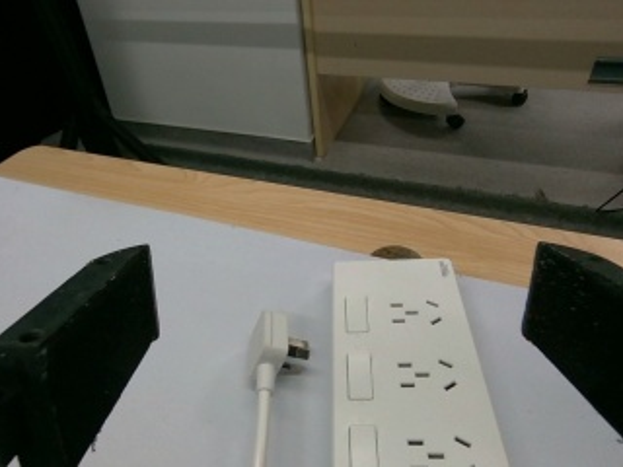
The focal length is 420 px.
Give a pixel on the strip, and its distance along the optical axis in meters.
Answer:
(407,390), 0.234 meters

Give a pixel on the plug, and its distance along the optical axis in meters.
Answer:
[275,343], 0.251 meters

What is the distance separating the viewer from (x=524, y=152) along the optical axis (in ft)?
5.092

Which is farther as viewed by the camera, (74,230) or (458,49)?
(458,49)

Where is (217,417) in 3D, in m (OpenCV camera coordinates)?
(-0.058, 0.112, 0.256)

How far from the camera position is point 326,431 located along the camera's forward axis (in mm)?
245

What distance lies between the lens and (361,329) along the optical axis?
0.870 ft

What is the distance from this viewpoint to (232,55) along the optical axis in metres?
1.432

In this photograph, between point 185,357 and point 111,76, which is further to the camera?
point 111,76

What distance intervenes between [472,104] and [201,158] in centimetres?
118.9

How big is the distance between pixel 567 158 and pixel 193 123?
1400mm

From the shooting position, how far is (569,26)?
1093 millimetres

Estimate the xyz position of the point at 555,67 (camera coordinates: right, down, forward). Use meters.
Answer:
(0.669, -0.456, 1.164)

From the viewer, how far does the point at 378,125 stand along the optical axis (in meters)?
1.784

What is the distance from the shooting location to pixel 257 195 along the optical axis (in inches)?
18.07

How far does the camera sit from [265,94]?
149.6cm

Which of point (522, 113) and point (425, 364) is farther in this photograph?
point (522, 113)

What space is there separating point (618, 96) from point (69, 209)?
2157 mm

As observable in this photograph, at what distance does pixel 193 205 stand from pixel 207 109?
50.35 inches
